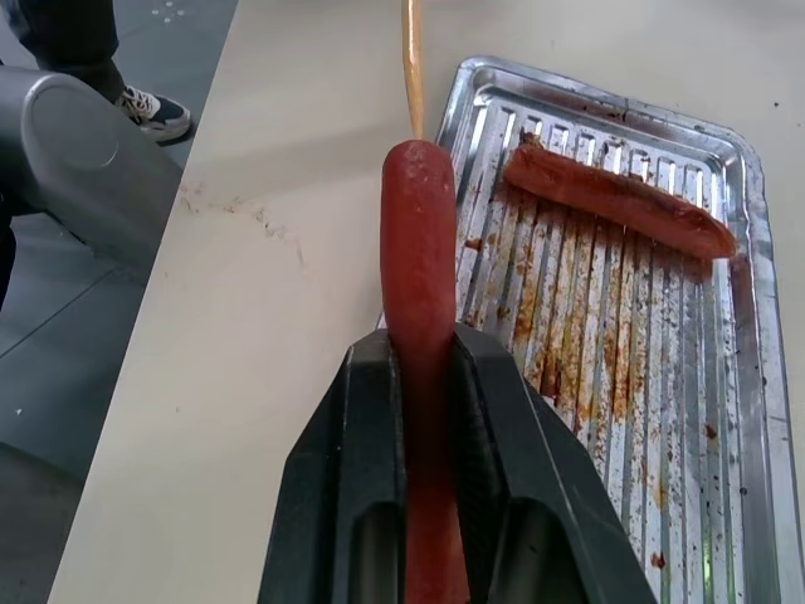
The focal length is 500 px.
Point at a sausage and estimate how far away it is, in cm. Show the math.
Position in the image: (624, 200)
Endpoints: (513, 156), (735, 249)
Size in pixels = sqrt((735 - 513)^2 + (249 - 156)^2) = 241 px
Real size ≈ 9.6 cm
Distance from the camera = focal length * real size / size in pixels = 500 * 9.6 / 241 = 19.9 cm
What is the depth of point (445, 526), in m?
0.083
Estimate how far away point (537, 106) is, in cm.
22.9
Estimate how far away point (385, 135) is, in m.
0.221
